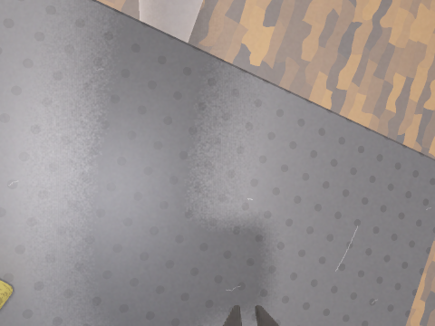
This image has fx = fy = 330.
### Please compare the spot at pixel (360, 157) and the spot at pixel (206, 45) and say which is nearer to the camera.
spot at pixel (360, 157)

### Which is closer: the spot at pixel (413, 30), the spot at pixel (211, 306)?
spot at pixel (211, 306)

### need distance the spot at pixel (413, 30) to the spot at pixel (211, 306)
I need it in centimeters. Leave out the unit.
124.9

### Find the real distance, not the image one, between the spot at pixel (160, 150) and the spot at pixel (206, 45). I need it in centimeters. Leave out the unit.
83.7

